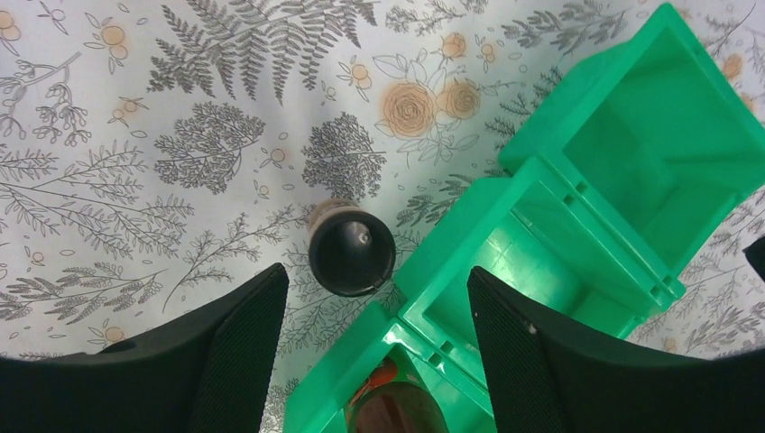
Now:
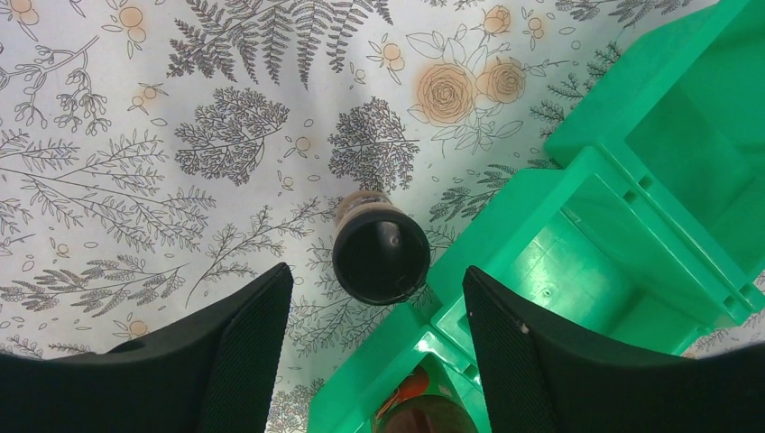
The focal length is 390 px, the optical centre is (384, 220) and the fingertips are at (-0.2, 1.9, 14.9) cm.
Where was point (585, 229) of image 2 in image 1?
[537, 232]
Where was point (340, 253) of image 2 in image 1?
[316, 254]
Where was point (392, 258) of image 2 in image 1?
[362, 253]
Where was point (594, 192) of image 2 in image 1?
[539, 197]
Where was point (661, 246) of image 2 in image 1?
[597, 243]
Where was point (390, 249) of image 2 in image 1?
[360, 245]
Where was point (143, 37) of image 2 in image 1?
[125, 54]
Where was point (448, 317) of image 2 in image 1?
[414, 310]
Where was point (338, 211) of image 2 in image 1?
[311, 217]
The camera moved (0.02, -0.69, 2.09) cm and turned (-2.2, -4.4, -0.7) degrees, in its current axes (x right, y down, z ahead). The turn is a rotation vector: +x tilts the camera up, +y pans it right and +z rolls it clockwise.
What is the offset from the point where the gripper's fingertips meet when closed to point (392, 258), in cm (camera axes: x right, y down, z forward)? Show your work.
In image 1: (362, 253)
Lens distortion: small
With the camera's turn undone = (362, 253) rotated by (2.2, 4.4, 0.7) degrees = (392, 238)
Disparity in y = 238 − 258 = -20 px
Pixels from centre = 238 − 220 = 18 px
Depth = (focal length × move down − pixels from centre × move ahead) / disparity = (390 × (-0.69) − 18 × 2.09) / (-20) = (-269.1 − 37.62) / (-20) = -306.72 / (-20) = 15.3 cm
Right of the camera = (x − centre x) × depth / focal length = (392 − 384) × 15.3 / 390 = 0.3 cm
Down from the camera = (y − centre y) × depth / focal length = (258 − 220) × 15.3 / 390 = 1.5 cm
From the fingertips = (right, down, depth) − fingertips = (0.3, 1.5, 15.3) − (-0.2, 1.9, 14.9) = (0.5, -0.4, 0.4) cm
Between the fingers? maybe
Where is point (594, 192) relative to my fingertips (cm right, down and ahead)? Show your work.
In image 1: (539, 197)
Lens distortion: small
With the camera's turn undone = (539, 197) rotated by (2.2, 4.4, 0.7) degrees = (576, 183)
Disparity in x = 576 − 594 = -18 px
Pixels from centre = 576 − 384 = 192 px
Depth = (focal length × move right − pixels from centre × move ahead) / disparity = (390 × 0.02 − 192 × 2.09) / (-18) = (7.8 − 401.28) / (-18) = -393.48 / (-18) = 21.9 cm
Right of the camera = (x − centre x) × depth / focal length = (594 − 384) × 21.9 / 390 = 11.8 cm
Down from the camera = (y − centre y) × depth / focal length = (192 − 220) × 21.9 / 390 = -1.6 cm
From the fingertips = (right, down, depth) − fingertips = (11.8, -1.6, 21.9) − (-0.2, 1.9, 14.9) = (12.0, -3.5, 7.0) cm
Between the fingers? no
